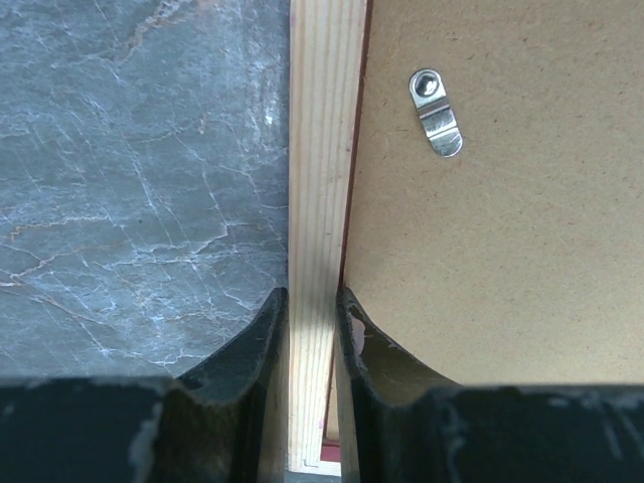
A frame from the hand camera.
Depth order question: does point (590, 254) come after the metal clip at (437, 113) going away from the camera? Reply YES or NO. YES
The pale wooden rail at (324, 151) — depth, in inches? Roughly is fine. 5 in
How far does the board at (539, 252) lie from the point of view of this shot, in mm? 145 mm
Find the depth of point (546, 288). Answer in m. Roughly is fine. 0.16 m
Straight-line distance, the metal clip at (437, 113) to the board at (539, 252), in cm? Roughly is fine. 6 cm
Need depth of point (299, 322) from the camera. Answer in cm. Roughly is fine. 17 cm
